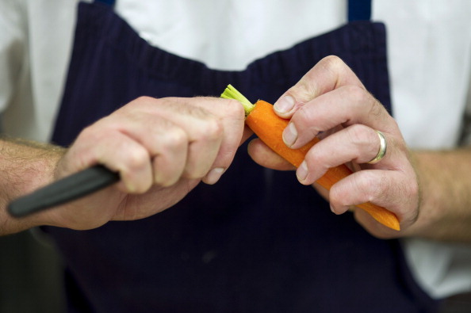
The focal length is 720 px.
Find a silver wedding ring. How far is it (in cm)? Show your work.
Pixel: (381, 149)
Edge pixels: (375, 163), (383, 134)
Size in the image = sqrt((383 - 375)**2 + (163 - 134)**2) = 30 px
Real size ~ 1.9 cm
Depth = focal length * real size / size in the image = 720 * 1.9 / 30 = 45.6 cm
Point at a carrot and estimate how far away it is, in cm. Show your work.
Pixel: (296, 156)
Edge pixels: (224, 91), (399, 229)
Size in the image = sqrt((399 - 224)**2 + (229 - 91)**2) = 223 px
Real size ~ 14.5 cm
Depth = focal length * real size / size in the image = 720 * 14.5 / 223 = 46.8 cm
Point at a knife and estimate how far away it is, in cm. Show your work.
Pixel: (63, 191)
Edge pixels: (8, 211), (115, 172)
Size in the image = sqrt((115 - 8)**2 + (211 - 172)**2) = 114 px
Real size ~ 6.0 cm
Depth = focal length * real size / size in the image = 720 * 6.0 / 114 = 37.9 cm
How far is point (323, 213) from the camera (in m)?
0.557
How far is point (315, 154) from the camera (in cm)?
44.7
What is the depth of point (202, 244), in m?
0.559
